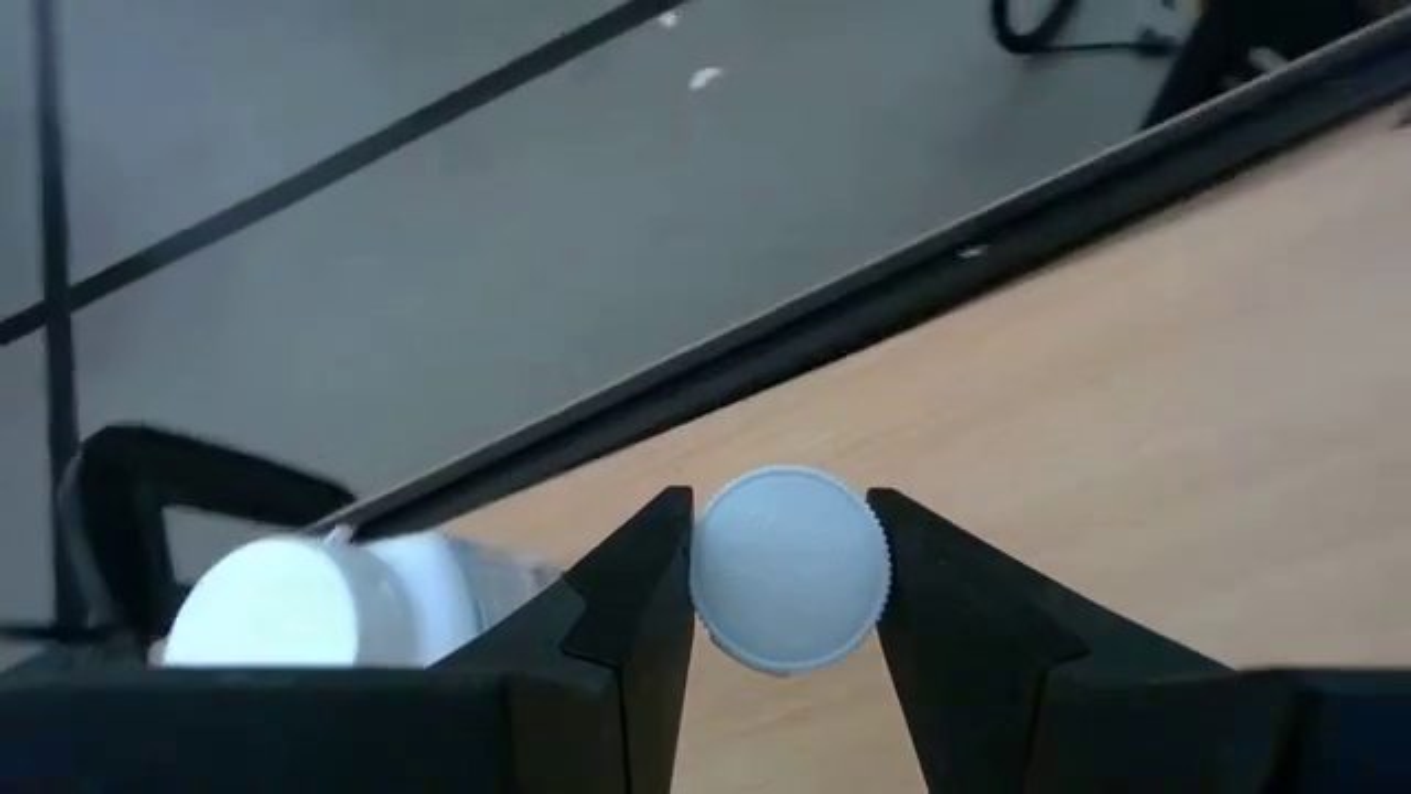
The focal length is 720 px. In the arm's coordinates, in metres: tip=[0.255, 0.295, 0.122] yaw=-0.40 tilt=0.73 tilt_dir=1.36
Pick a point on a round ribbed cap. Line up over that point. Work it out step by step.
Round ribbed cap: pixel (788, 567)
Going straight down, the gripper lands at: (777, 529)
Offset right in the image ≈ 0.002 m
Offset up in the image ≈ -0.008 m
Image right, in the arm's axes = (cos(yaw), sin(yaw)) = (cos(-0.40), sin(-0.40)) = (0.921, -0.389)
Image up, in the arm's axes = (-sin(yaw), cos(yaw)) = (0.389, 0.921)
Move = offset right × image right + offset up × image up = 0.002 × (0.921, -0.389) + (-0.008) × (0.389, 0.921) = (-0.001, -0.008) m
Goal = tip + move = (0.255, 0.295) + (-0.001, -0.008) = (0.254, 0.287) m
Distance to move = √((-0.001)² + (-0.008)²) = 0.008 m
Lined up already (within 0.02 m)? 0.008 < 0.02, so yes
